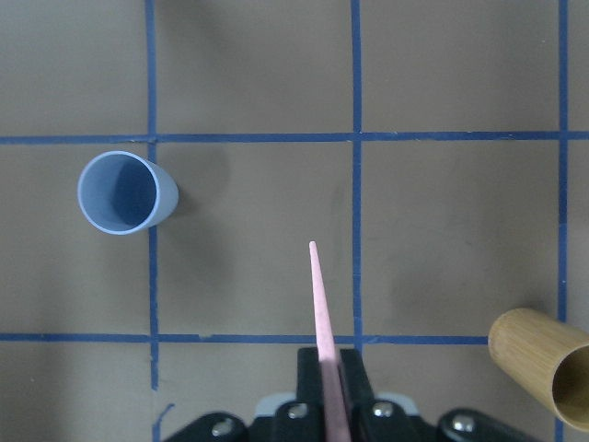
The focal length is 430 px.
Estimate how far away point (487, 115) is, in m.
0.489
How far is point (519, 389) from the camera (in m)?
0.500
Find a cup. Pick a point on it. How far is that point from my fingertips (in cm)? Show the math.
Where the fingertips would meet: pixel (328, 378), depth ~ 16.0 cm
Cup: pixel (127, 193), depth ~ 49.1 cm
Ahead = object depth - fingertip depth = 49.1 - 16.0 = 33.1 cm
Right of the fingertips ~ -21.0 cm
Down from the fingertips ~ -8.8 cm
Distance = sqrt(ahead**2 + right**2 + down**2) = sqrt(33.1**2 + (-21.0)**2 + (-8.8)**2) = 40.2 cm
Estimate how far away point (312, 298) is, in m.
0.506
